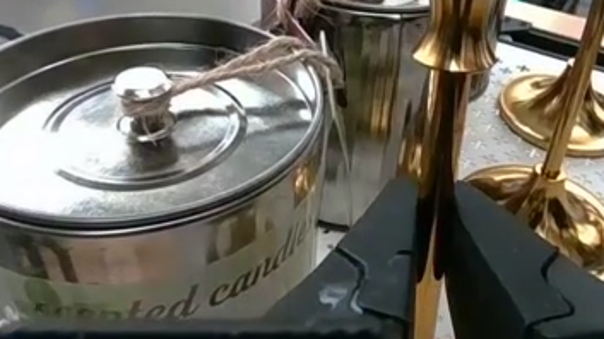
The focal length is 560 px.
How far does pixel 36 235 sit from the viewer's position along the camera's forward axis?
94mm

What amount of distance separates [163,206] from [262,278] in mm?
28

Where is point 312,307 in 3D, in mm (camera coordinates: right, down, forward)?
(1, 15, 63)

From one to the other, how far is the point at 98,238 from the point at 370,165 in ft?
0.361

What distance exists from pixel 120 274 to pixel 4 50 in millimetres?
58

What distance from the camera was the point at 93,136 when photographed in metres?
0.112

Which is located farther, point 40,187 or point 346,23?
point 346,23

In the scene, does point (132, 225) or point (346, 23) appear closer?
point (132, 225)

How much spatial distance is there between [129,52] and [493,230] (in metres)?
0.092

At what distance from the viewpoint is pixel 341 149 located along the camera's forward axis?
0.603 ft

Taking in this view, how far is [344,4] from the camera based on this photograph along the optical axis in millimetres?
148

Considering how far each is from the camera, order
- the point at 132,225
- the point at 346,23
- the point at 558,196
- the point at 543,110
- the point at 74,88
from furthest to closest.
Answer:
the point at 543,110 → the point at 558,196 → the point at 346,23 → the point at 74,88 → the point at 132,225

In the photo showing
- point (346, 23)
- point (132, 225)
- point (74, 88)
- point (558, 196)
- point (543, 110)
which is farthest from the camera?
point (543, 110)

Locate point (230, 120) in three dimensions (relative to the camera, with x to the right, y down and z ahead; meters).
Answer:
(-0.014, -0.010, 0.114)

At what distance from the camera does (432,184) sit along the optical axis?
0.097 metres

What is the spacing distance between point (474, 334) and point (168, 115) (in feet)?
0.233

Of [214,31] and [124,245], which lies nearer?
[124,245]

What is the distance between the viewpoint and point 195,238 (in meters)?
0.099

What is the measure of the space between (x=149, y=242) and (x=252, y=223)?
0.018 metres

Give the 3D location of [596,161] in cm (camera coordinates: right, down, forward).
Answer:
(13.4, -0.3, 23.8)

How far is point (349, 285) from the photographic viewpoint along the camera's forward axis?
67mm

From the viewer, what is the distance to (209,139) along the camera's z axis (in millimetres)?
110

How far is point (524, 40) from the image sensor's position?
0.628 m
